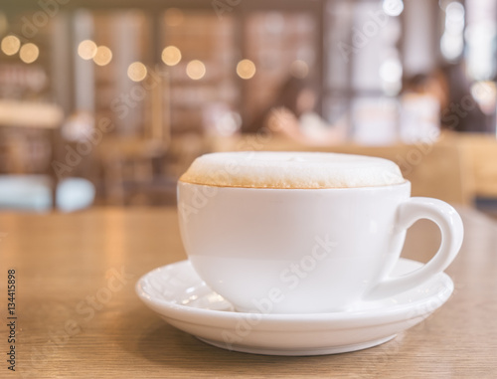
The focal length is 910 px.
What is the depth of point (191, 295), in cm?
50.9
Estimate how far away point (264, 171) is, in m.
0.436
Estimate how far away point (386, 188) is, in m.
0.446
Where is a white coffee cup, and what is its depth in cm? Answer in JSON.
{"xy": [307, 244], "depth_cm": 43.6}
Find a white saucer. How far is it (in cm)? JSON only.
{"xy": [285, 330], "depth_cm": 40.6}
